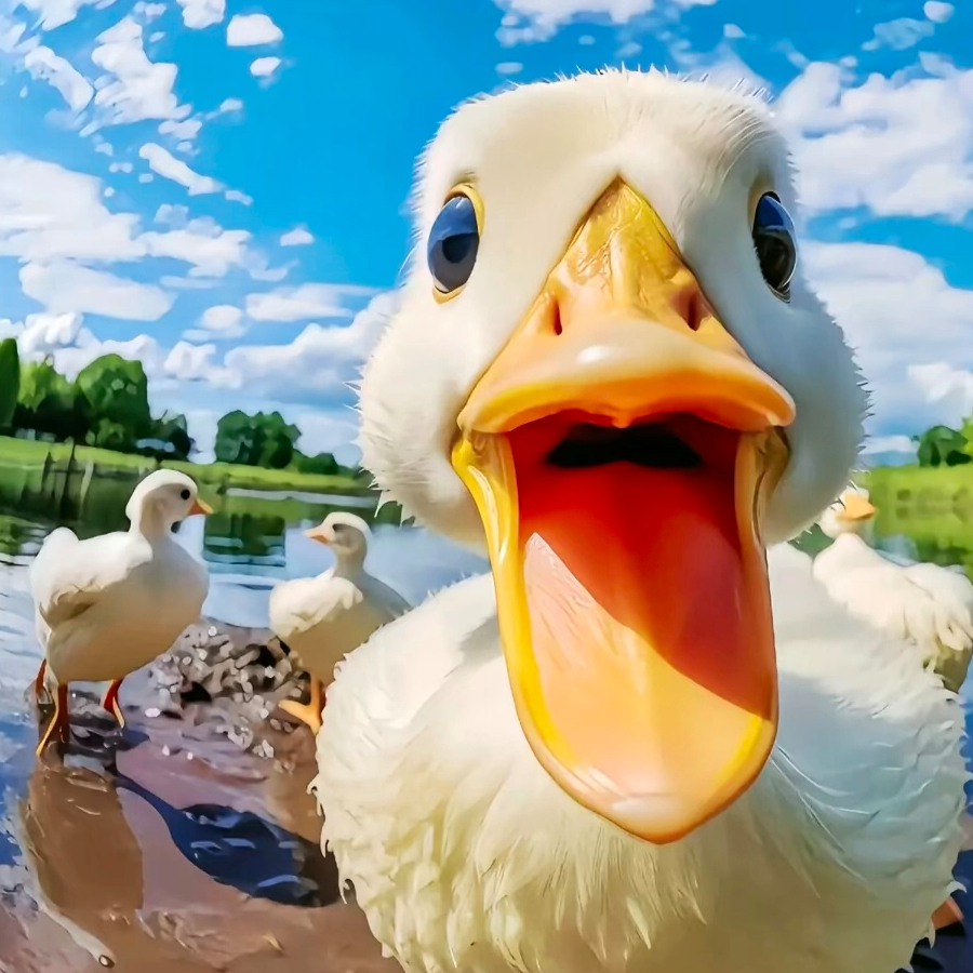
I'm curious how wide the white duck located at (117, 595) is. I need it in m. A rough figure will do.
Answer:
0.20 m.
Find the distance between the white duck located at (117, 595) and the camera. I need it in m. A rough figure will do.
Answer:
1.86 m.
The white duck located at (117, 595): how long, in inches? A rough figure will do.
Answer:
15 in.
